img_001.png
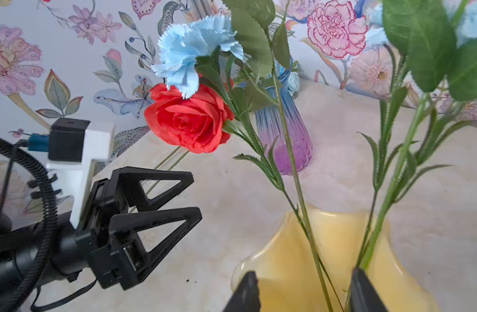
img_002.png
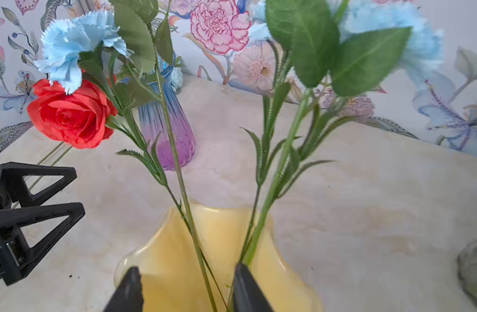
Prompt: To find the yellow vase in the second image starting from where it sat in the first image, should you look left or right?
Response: left

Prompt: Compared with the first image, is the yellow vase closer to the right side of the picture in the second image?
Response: no

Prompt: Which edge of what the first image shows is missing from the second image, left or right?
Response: left

